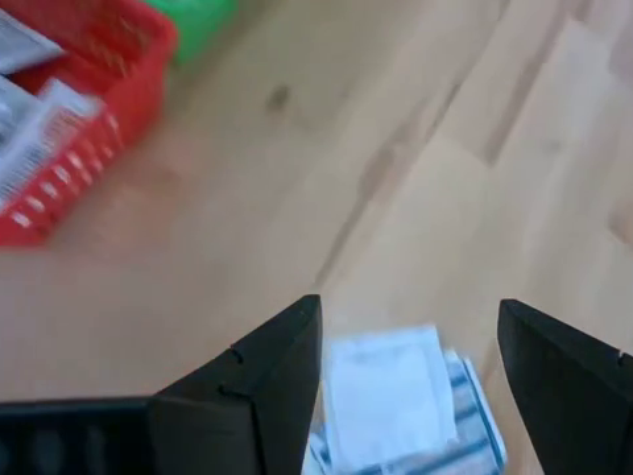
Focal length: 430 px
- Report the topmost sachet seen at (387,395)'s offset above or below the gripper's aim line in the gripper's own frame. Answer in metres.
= 0.101 down
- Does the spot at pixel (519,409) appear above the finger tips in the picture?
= no
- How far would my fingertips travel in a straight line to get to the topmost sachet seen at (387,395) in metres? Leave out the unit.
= 0.139
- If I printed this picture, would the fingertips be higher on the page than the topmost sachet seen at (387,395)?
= yes
